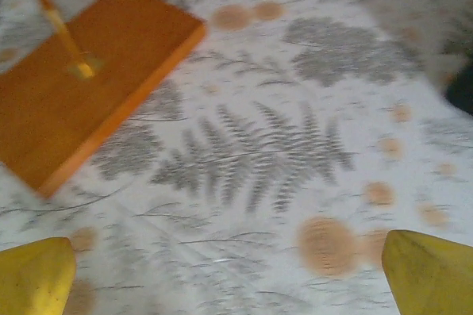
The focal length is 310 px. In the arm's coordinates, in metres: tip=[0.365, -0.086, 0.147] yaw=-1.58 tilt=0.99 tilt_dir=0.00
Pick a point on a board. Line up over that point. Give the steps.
Board: at (68, 85)
Going straight down, the gripper lands at: (232, 289)
Offset right in the image ≈ -0.142 m
Offset up in the image ≈ 0.163 m
Image right, in the arm's axes = (cos(yaw), sin(yaw)) = (cos(-1.58), sin(-1.58)) = (-0.009, -1.000)
Image up, in the arm's axes = (-sin(yaw), cos(yaw)) = (1.000, -0.009)
Move = offset right · image right + offset up · image up = -0.142 · (-0.009, -1.000) + 0.163 · (1.000, -0.009) = (0.164, 0.141) m
New position = tip + move = (0.365, -0.086) + (0.164, 0.141) = (0.529, 0.055) m
Distance to move = √(0.164² + 0.141²) = 0.216 m
Lined up before moving (within 0.02 m)? 0.216 ≥ 0.02, so no
